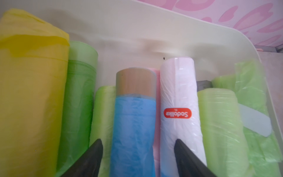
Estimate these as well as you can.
which is deeper the blue roll at pixel 133,119 or the surface at 173,8 Answer: surface at 173,8
which is deeper the surface at 76,29 or the surface at 88,116 Answer: surface at 76,29
which is deeper the surface at 109,141 or the storage box at pixel 137,30 Answer: storage box at pixel 137,30
which is deeper the surface at 100,121 or the surface at 146,19 Answer: surface at 146,19
how far away is the surface at 46,162 from the camera in this shot
Use inches. Digits only. Answer: 3.0
how far between the surface at 88,116 and the blue roll at pixel 133,119
Use inches. Digits only. Answer: 2.6
Could you work out the distance between the surface at 173,8 and the storage box at pixel 137,30 in inches? Digits only. Answer: 3.6
If you measured straight from the surface at 109,141 to the surface at 76,29 with a ruler, what would you get in inches? Digits only. Answer: 6.3
